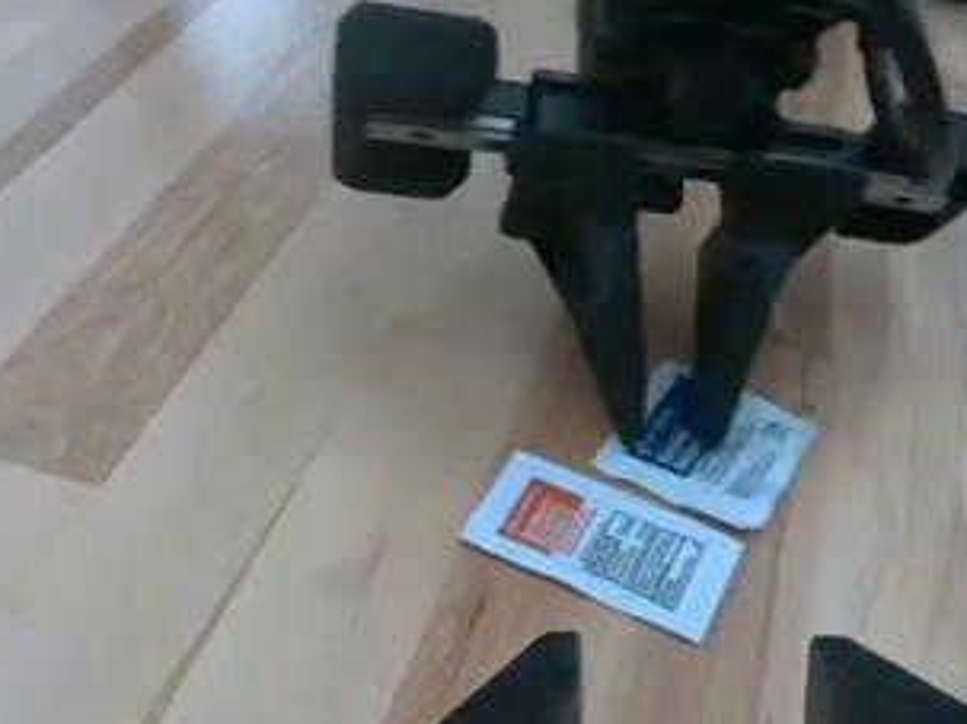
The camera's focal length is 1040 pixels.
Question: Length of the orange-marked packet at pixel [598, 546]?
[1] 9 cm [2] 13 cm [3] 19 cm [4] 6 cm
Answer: [4] 6 cm

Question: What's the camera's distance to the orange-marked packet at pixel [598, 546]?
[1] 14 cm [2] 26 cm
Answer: [2] 26 cm

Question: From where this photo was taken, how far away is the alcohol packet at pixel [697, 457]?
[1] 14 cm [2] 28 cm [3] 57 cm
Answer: [2] 28 cm

